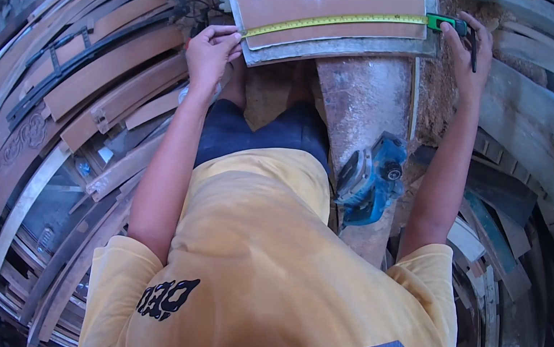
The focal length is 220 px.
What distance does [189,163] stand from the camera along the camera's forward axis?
0.344m

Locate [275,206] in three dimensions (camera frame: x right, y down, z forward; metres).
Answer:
(-0.003, 0.046, 0.305)

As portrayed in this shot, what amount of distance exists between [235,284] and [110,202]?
1.320m

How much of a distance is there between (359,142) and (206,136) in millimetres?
414

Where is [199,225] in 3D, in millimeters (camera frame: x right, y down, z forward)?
(-108, 71, 290)

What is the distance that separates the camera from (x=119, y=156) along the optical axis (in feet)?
3.443

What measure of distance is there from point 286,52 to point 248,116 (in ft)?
3.245

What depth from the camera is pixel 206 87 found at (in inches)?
12.64

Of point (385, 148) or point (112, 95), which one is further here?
point (112, 95)

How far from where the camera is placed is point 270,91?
1.219 m

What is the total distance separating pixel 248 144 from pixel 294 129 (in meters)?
0.128

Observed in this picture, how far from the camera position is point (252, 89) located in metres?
1.227

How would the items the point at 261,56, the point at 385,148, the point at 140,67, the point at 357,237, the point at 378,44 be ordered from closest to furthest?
the point at 378,44 < the point at 261,56 < the point at 385,148 < the point at 357,237 < the point at 140,67

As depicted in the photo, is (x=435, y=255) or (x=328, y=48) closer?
(x=435, y=255)

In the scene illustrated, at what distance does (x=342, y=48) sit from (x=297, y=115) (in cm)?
33.4

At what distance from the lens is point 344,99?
454mm

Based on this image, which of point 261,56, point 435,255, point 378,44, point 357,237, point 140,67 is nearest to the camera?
point 435,255

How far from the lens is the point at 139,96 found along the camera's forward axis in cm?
94.0

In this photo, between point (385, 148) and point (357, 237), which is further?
point (357, 237)

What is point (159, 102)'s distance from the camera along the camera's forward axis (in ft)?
3.522

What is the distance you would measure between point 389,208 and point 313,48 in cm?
57.4

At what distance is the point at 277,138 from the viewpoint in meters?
0.556

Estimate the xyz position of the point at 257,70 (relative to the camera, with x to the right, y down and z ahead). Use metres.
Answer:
(-0.111, -0.577, 1.153)
